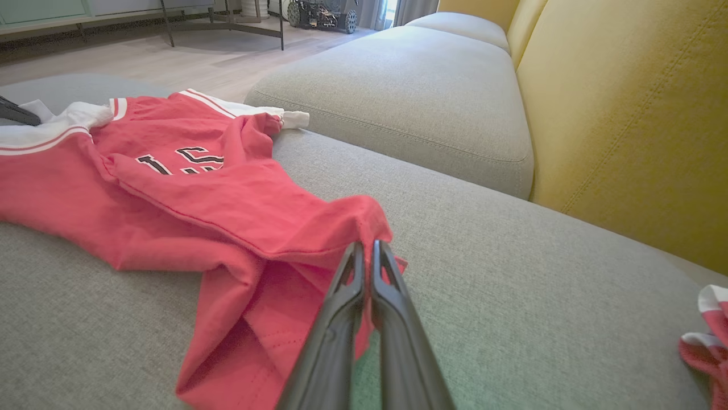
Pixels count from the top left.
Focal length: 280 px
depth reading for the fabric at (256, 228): 13 centimetres
